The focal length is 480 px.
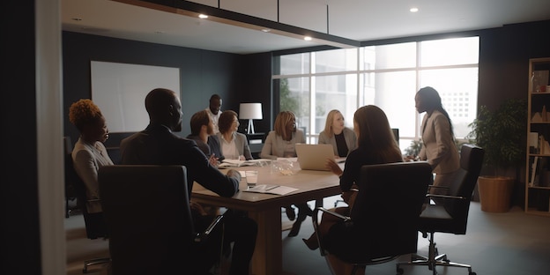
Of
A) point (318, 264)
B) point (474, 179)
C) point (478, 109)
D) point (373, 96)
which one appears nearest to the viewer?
point (474, 179)

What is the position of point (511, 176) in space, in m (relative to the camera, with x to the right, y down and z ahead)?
(3.38, 0.56, 6.81)

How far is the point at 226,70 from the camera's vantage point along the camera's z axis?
10335 millimetres

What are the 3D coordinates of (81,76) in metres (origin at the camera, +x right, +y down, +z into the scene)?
(-3.21, -1.02, 7.92)

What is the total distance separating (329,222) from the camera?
115 inches

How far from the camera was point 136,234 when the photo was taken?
2229 millimetres

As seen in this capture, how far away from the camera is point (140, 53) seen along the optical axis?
8756 mm

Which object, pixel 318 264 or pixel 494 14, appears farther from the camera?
pixel 494 14

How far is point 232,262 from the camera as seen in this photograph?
9.06 feet

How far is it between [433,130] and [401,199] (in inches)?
72.5

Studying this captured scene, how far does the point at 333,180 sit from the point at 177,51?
6.50 meters

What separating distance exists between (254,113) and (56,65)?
8774 millimetres

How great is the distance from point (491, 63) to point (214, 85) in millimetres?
5385

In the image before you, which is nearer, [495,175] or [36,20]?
[36,20]

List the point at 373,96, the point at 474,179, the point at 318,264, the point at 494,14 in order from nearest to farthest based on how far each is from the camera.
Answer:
the point at 474,179 < the point at 318,264 < the point at 494,14 < the point at 373,96

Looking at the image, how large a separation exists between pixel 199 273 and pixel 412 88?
664 cm

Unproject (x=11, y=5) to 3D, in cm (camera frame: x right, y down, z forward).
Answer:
(-52, -26, 93)

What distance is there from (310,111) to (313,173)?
5.75 m

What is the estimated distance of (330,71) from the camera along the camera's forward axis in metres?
9.37

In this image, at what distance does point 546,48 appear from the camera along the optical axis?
21.5ft

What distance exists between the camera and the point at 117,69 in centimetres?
837

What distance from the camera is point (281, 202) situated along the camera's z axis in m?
2.92
